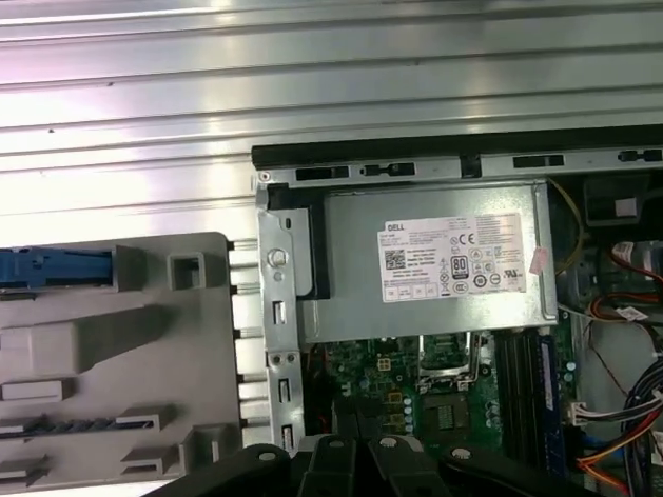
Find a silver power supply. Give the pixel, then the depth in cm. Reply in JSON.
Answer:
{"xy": [436, 257], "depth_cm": 22.2}

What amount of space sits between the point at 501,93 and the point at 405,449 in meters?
0.374

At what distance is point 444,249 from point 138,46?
345 millimetres

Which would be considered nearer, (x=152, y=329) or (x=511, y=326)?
(x=511, y=326)

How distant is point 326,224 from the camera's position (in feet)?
0.724

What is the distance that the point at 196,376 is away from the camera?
363mm

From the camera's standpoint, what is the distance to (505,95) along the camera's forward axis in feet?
1.294

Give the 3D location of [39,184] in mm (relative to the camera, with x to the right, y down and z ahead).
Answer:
(-266, -58, 376)

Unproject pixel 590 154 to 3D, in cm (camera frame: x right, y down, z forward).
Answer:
(13.5, -4.9, 21.8)

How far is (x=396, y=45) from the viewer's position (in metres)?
0.394

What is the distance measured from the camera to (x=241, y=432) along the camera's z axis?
0.368 m

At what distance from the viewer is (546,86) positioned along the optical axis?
0.396m

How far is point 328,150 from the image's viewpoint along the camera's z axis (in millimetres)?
210

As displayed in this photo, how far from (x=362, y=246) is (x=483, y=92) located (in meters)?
0.260

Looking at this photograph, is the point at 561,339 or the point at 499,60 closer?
the point at 561,339

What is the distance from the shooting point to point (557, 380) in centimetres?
33.6

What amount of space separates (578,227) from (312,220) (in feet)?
0.767

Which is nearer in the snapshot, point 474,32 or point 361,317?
point 361,317
